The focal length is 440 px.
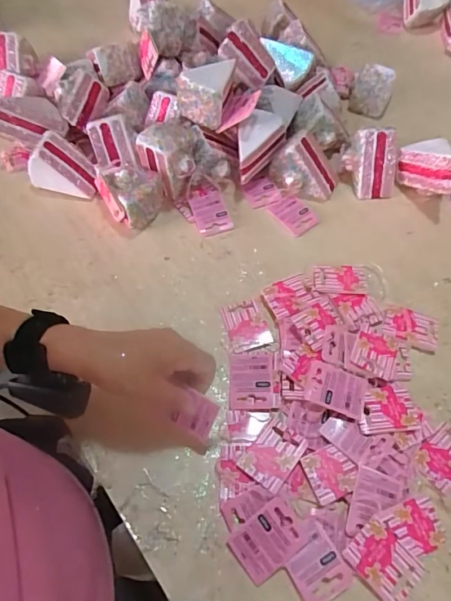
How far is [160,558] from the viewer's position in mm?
402

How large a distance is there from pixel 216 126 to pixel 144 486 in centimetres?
44.5

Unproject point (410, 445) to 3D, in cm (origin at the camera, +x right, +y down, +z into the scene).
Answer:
(18.4, 14.4, 44.0)

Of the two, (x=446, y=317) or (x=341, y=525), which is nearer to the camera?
(x=341, y=525)

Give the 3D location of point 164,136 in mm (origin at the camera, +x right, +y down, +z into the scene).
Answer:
(-76, -204, 552)

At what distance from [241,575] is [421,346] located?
305 millimetres

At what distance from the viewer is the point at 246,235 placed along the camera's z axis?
1.934 ft

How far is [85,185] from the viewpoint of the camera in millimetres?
612

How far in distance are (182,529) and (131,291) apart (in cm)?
27.0

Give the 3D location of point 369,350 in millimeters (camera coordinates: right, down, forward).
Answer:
(156, 54, 479)

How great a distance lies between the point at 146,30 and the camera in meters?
0.662

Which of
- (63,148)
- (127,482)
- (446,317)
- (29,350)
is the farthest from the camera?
(63,148)

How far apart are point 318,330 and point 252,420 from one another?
0.123 meters

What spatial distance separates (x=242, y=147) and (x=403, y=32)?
0.506 m

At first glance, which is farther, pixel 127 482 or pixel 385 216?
pixel 385 216

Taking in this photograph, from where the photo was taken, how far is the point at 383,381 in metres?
0.468

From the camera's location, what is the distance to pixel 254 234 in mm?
590

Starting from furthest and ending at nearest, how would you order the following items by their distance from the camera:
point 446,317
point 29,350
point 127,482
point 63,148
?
point 63,148
point 446,317
point 127,482
point 29,350

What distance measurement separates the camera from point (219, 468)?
433 mm

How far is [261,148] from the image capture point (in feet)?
1.913

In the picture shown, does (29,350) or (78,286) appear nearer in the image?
(29,350)

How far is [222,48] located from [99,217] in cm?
28.1

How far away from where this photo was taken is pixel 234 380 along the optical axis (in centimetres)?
47.8
